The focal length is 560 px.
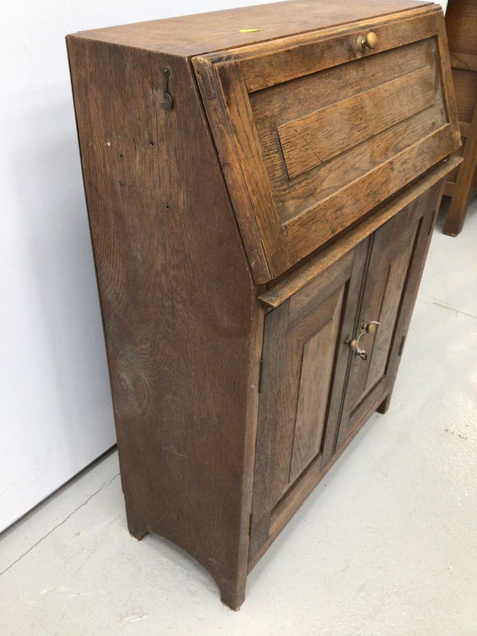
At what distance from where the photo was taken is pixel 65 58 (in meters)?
1.27

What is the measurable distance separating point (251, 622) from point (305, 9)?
1517mm

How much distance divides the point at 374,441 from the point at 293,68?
56.1 inches

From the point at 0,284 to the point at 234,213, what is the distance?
726 mm

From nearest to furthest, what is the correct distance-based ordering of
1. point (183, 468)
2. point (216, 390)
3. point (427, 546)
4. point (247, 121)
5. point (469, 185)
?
1. point (247, 121)
2. point (216, 390)
3. point (183, 468)
4. point (427, 546)
5. point (469, 185)

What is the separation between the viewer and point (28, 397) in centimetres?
152

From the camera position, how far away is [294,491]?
153 cm

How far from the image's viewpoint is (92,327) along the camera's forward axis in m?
1.62

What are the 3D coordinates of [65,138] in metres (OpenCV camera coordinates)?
(-0.41, -0.43, 1.34)

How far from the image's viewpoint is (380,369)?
189cm

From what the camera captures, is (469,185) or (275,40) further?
(469,185)

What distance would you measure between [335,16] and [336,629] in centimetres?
146

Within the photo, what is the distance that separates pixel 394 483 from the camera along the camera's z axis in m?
1.86

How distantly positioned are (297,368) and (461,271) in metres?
2.14

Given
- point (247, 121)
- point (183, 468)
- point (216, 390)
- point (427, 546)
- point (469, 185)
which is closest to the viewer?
point (247, 121)

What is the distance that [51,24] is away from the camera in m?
1.22

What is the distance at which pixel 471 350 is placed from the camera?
248cm

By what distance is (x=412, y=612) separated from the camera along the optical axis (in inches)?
58.6

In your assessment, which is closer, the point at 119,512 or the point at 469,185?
the point at 119,512

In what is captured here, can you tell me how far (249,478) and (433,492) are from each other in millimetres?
912

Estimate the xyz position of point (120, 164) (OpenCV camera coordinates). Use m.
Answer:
(-0.21, -0.28, 1.01)

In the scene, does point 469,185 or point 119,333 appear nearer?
point 119,333

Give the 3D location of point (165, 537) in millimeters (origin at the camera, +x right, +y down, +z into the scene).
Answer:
(-200, 604, 1533)
